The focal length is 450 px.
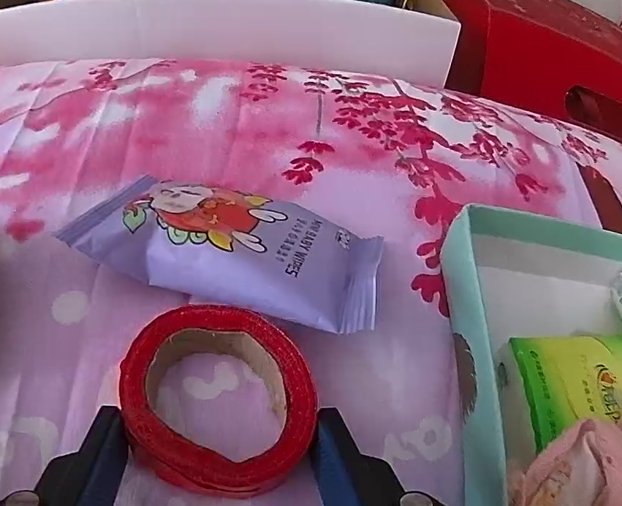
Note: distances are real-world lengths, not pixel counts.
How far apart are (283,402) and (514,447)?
0.228ft

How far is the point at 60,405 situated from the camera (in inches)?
4.55

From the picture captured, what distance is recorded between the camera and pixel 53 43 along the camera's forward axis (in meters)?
0.267

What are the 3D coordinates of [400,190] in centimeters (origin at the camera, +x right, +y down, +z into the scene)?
(4.0, -2.8, 19.8)

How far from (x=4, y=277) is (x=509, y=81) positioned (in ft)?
1.244

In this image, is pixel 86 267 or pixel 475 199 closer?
pixel 86 267

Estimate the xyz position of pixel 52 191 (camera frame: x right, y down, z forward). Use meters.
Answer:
(-0.110, -0.029, 0.171)

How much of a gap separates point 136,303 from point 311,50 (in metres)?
0.217

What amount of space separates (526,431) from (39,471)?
14.2cm

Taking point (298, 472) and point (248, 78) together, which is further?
point (248, 78)

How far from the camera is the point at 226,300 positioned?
128 millimetres

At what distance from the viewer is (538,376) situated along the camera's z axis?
12.0 cm

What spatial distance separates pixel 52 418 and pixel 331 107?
198mm

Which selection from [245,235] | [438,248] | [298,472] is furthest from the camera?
[438,248]

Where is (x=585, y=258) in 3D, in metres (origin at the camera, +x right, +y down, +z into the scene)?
(0.122, -0.001, 0.172)

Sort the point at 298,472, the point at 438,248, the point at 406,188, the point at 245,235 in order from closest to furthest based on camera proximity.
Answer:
the point at 298,472, the point at 245,235, the point at 438,248, the point at 406,188

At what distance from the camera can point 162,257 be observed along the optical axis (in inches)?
5.08

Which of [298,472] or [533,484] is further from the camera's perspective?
[298,472]

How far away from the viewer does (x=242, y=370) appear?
0.135 meters

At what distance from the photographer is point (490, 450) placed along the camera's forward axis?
0.344ft

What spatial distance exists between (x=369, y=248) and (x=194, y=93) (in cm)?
13.8

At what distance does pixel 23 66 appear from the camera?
0.248 metres

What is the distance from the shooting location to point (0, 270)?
14.2 centimetres
